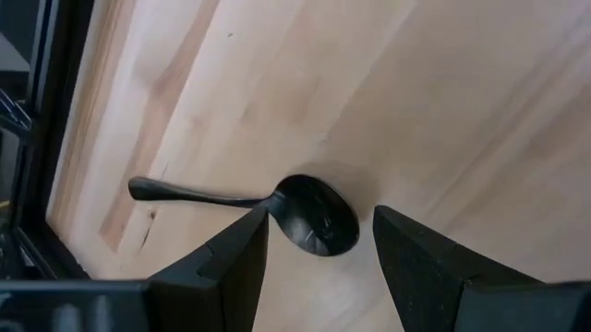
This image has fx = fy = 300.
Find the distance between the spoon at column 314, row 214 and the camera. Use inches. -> The depth is 5.5 inches.
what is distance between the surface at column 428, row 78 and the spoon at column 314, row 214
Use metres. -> Best guess: 0.076 metres.
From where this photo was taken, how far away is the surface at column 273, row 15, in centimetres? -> Somewhere near 14.3 centimetres.
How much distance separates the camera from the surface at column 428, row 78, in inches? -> Maybe 4.7 inches.
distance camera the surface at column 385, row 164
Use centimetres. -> Estimated at 13.2 centimetres.
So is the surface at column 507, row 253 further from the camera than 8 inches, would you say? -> No.
